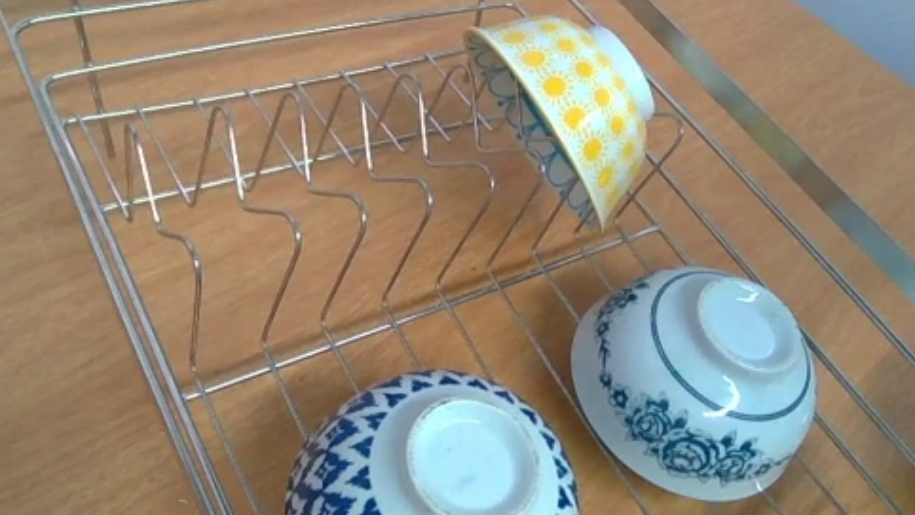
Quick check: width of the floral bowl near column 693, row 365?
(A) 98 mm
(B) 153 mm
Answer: (A) 98 mm
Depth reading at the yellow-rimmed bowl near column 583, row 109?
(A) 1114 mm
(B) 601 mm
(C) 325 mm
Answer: (C) 325 mm
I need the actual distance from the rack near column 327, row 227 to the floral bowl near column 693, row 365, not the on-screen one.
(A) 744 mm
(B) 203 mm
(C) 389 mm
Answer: (B) 203 mm
